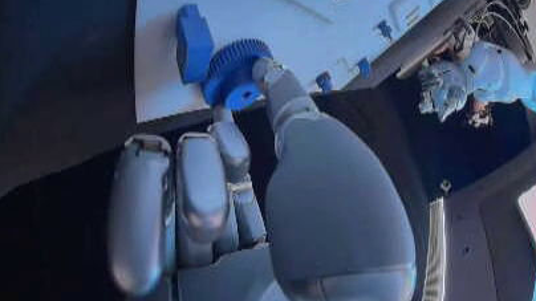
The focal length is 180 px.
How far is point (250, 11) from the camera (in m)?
0.092
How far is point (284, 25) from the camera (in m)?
0.117
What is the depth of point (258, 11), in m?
0.095
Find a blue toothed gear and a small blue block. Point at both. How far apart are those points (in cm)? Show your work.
Blue toothed gear: pixel (235, 72), depth ≈ 12.1 cm
Small blue block: pixel (193, 41), depth ≈ 6.4 cm
Offset across the image ≈ 1.0 cm
Depth offset = 12.1 − 6.4 = 5.7 cm
Total distance = √(offset across the image² + depth offset²) = √(1.0² + 5.7²) = 5.8 cm
